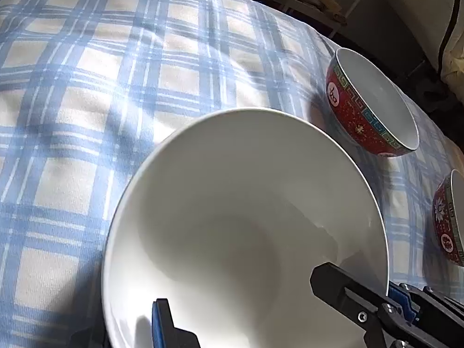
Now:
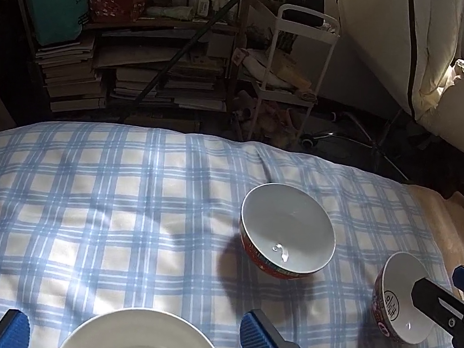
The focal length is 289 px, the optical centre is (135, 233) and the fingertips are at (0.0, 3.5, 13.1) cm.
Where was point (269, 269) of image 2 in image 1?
[369, 132]
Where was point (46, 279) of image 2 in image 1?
[73, 89]
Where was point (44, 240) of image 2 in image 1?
[70, 47]
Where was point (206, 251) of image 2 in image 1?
[293, 97]
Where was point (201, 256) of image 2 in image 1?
[290, 100]
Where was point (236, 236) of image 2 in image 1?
[317, 95]
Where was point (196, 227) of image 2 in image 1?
[276, 70]
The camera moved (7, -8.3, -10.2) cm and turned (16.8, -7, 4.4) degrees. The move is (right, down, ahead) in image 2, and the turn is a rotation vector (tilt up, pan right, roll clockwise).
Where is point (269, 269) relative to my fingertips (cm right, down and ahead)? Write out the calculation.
In image 1: (369, 132)
Lens distortion: too large to triangulate
Depth by eye ≈ 25.8 cm
Right of the camera ≈ 13.0 cm
Down from the camera ≈ 3.5 cm
Offset = (right, down, depth) − fingertips = (13.0, 3.5, 25.8) − (0.0, 3.5, 13.1) = (13.0, 0.0, 12.7) cm
Is that point where the fingertips would close? no
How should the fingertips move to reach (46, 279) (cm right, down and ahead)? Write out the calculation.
In image 1: (73, 89)
Lens distortion: too large to triangulate
Depth by eye ≈ 28.8 cm
Right of the camera ≈ -9.3 cm
Down from the camera ≈ 4.8 cm
Offset = (right, down, depth) − fingertips = (-9.3, 4.8, 28.8) − (0.0, 3.5, 13.1) = (-9.3, 1.3, 15.7) cm
Is that point where the fingertips would close? no
